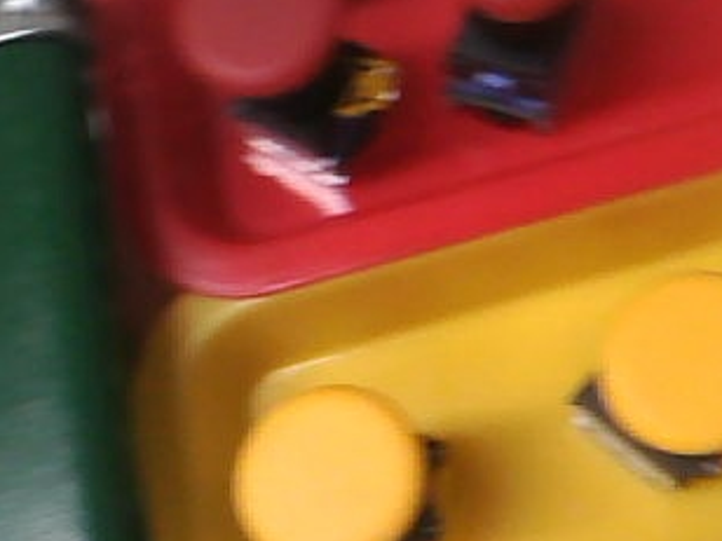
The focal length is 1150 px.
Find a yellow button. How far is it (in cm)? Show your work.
Position in the image: (331, 467)
Opposite edges: (233, 477), (427, 477)
Span in pixels = 427 - 233 = 194 px
Real span ≈ 4.0 cm
Depth = focal length × real span / span in pixels = 1150 × 4.0 / 194 = 23.7 cm
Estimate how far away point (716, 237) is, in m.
0.311
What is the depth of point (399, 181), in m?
0.320
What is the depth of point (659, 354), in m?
0.234
